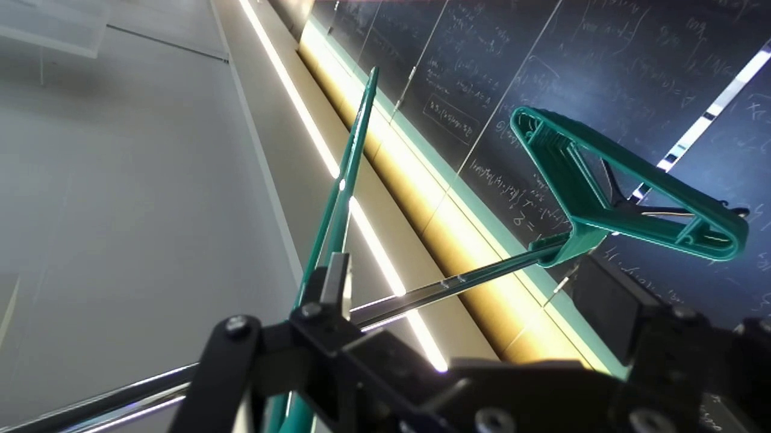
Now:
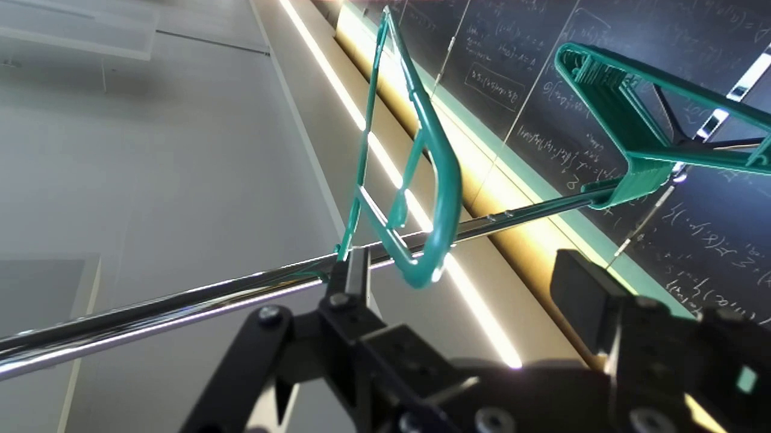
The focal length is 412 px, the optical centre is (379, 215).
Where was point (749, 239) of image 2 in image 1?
[671, 285]
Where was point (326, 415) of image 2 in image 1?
out of view
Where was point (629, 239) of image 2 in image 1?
[567, 277]
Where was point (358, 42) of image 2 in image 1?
[321, 58]
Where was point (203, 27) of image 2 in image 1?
[159, 27]
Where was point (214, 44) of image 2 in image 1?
[170, 46]
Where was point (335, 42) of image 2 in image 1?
[298, 56]
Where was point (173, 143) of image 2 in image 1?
[116, 148]
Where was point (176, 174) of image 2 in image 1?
[116, 182]
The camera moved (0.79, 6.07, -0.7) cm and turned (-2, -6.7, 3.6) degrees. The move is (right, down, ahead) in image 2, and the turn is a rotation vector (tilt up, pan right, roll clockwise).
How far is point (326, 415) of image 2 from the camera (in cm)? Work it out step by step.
In image 1: out of view, so can't triangulate
Estimated depth ~ 154.2 cm
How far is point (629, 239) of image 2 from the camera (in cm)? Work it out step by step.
In image 1: (567, 277)
Lens distortion: small
Corrected for the turn = (567, 277) rotated by (2, 6.7, -3.6) degrees = (631, 252)
Disparity in y = 252 - 239 = 13 px
Pixels from centre = 252 - 215 = 37 px
Depth = (focal length * move down - pixels from centre * move ahead) / disparity = (412 * 6.07 - 37 * (-0.7)) / 13 = (2500.84 - (-25.9)) / 13 = 2526.74 / 13 = 194.4 cm
